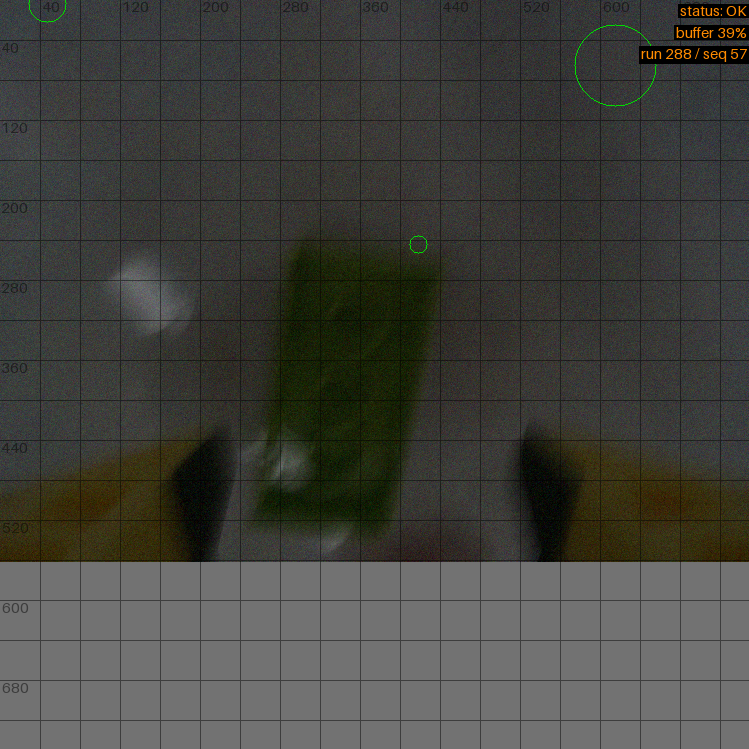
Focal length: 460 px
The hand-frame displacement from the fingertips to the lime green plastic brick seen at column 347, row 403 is 5 mm left, 5 mm up and 10 mm forward.
